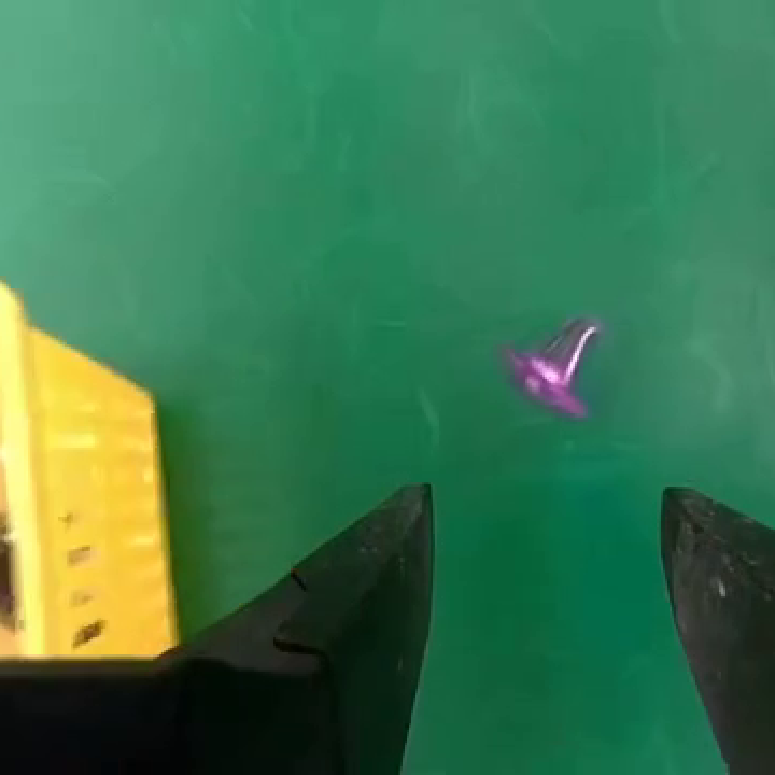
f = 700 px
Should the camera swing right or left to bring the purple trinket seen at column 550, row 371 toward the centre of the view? right
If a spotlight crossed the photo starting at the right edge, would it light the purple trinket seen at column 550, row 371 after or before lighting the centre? before
